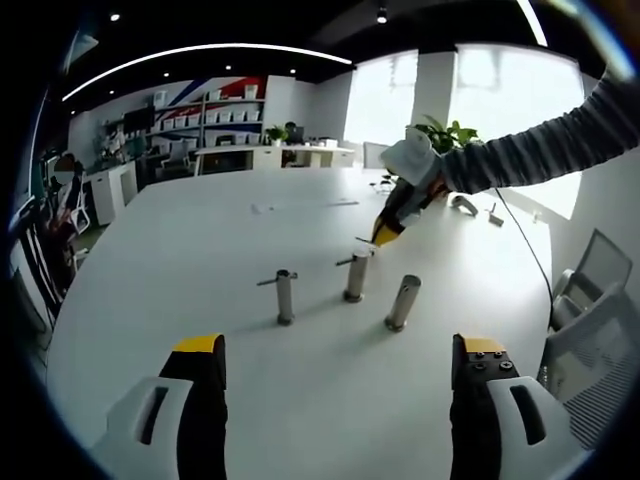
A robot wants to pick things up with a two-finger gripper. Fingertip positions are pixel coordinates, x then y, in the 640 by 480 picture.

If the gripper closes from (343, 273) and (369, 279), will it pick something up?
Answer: Yes

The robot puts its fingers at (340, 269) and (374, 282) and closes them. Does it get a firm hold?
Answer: Yes

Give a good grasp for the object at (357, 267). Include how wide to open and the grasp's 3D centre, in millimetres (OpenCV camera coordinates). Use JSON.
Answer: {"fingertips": [[339, 270], [375, 282]], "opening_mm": 45, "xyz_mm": [27, 37, 243]}

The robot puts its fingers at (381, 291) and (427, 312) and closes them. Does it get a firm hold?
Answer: Yes

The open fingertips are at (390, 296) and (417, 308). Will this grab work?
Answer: Yes

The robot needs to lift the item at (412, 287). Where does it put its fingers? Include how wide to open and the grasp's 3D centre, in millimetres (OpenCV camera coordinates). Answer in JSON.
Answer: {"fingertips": [[385, 295], [421, 310]], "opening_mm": 41, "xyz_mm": [73, 61, 207]}

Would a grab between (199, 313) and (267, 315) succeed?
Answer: No

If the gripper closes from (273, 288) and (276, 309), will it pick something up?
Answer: Yes

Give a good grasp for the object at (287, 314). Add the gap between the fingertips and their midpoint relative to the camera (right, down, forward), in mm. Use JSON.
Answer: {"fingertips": [[259, 307], [303, 286]], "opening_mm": 53, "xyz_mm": [-49, 52, 199]}

